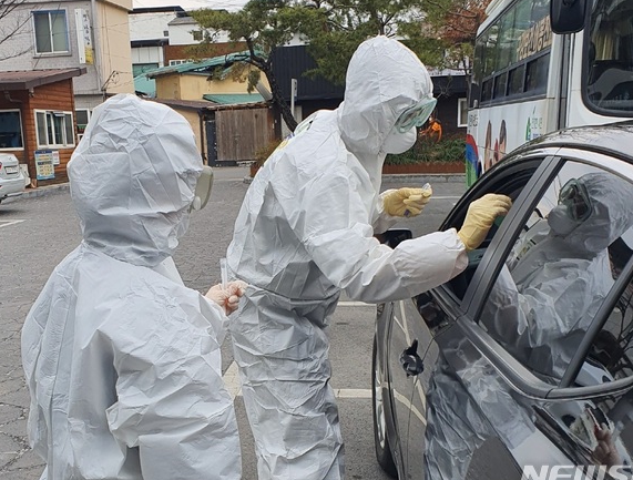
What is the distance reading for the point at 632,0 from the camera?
405 centimetres

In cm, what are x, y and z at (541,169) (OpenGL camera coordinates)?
(66, 21, -190)

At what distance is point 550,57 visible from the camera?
4941 millimetres

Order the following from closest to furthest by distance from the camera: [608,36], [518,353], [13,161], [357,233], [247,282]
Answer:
[518,353]
[357,233]
[247,282]
[608,36]
[13,161]

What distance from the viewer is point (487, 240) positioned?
2361 millimetres

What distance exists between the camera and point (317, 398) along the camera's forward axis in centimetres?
253

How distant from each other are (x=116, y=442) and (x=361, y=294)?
0.87 m

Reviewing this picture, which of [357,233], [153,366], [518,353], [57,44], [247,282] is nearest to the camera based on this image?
[153,366]

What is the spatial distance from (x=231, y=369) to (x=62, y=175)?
1677cm

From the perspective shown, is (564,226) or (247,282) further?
(247,282)

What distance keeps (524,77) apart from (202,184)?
492 centimetres

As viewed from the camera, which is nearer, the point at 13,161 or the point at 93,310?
the point at 93,310

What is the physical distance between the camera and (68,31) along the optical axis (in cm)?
2440

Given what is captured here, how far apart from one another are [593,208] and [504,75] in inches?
235

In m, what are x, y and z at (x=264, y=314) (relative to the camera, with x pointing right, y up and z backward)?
(-0.20, -0.29, -2.55)

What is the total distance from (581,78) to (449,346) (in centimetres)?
312

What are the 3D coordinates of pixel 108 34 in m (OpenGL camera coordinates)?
(-8.11, 7.99, -25.58)

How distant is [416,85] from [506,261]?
837mm

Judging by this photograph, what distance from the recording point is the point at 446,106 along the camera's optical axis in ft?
75.6

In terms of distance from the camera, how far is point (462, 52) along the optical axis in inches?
795

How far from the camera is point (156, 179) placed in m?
1.60

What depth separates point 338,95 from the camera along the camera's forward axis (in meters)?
22.8

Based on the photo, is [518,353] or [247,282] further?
[247,282]
